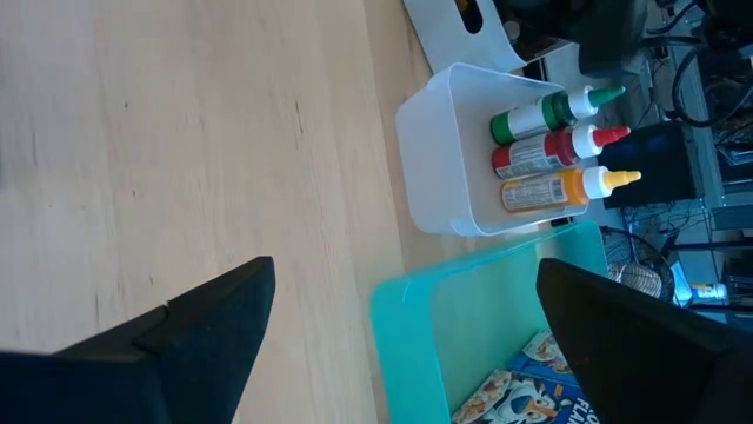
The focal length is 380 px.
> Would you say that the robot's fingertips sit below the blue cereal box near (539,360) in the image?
No
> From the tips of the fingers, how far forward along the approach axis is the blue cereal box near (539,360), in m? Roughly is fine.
0.18 m
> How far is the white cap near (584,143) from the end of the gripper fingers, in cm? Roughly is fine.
28 cm
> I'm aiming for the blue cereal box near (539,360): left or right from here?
Right
